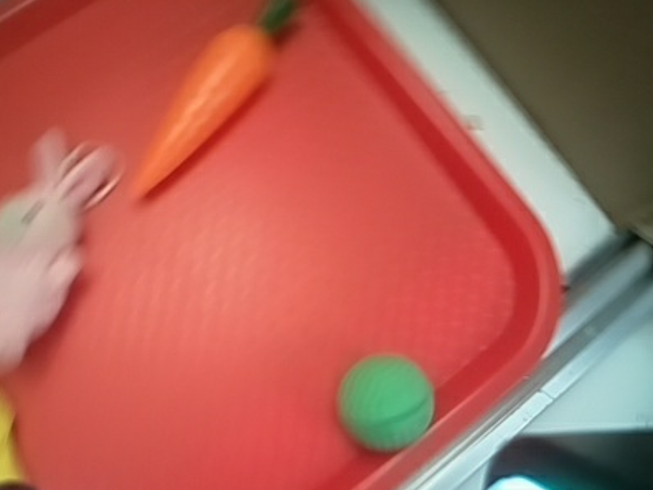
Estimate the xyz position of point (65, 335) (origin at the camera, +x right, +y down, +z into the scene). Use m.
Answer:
(-0.119, 0.041, 0.237)

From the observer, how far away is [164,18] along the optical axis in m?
0.29

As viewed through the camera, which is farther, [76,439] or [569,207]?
[569,207]

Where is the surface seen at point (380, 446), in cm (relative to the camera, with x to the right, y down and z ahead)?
(2.3, 8.4, 22.4)

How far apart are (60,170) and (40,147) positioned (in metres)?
0.02

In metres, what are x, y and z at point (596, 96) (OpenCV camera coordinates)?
(0.130, -0.072, 0.273)

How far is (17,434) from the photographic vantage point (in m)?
0.22

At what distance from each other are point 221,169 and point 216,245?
3.9 cm

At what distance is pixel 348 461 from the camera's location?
23.9cm

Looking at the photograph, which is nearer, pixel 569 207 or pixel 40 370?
pixel 40 370

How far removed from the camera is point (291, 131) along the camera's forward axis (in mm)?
280

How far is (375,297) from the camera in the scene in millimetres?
263

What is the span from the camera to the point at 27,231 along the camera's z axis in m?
0.22

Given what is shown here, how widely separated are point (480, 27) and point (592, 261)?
0.14 metres

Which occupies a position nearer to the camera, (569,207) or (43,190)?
(43,190)

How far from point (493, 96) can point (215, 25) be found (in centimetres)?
15.5

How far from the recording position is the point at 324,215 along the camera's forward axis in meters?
0.27

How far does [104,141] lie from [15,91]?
54mm

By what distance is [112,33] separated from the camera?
0.922 ft

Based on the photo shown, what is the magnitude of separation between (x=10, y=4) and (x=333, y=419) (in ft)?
0.86

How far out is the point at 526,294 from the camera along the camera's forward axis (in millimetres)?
266
